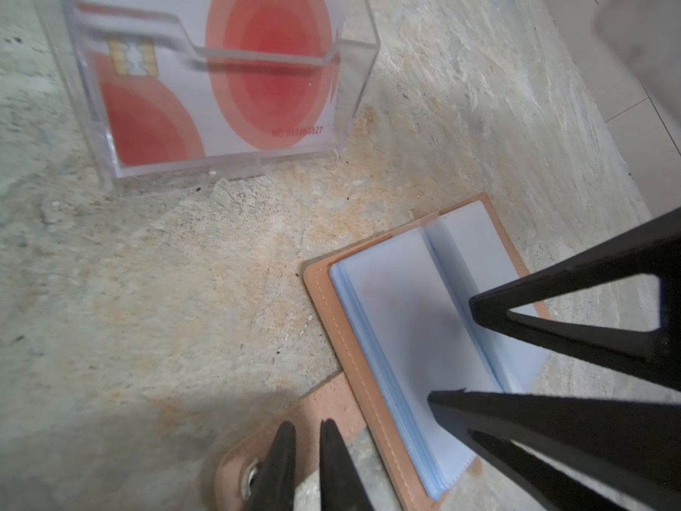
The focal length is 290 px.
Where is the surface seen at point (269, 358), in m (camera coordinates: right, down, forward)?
(-0.025, 0.033, 0.094)

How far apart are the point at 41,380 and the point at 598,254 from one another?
0.566 ft

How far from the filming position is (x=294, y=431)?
0.087 metres

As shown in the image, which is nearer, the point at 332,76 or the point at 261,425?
the point at 261,425

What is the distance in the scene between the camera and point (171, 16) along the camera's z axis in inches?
3.03

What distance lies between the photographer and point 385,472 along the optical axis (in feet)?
0.328

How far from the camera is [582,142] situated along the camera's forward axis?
40.0cm

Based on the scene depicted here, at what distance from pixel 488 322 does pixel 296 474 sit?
0.354ft

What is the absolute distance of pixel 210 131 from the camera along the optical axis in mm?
99

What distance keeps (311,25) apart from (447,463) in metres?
0.162

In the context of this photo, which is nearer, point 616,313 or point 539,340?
point 539,340

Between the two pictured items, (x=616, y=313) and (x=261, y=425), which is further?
(x=616, y=313)

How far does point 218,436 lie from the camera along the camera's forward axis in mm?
79

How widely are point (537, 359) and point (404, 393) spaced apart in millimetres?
116

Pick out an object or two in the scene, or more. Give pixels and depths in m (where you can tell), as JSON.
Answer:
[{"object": "red-circled card", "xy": [270, 67], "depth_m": 0.103}, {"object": "clear plastic box", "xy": [215, 169]}]

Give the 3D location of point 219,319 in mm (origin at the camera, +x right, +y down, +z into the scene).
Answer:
(-40, 20, 90)

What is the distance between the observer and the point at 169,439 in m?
0.072

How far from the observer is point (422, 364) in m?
0.120
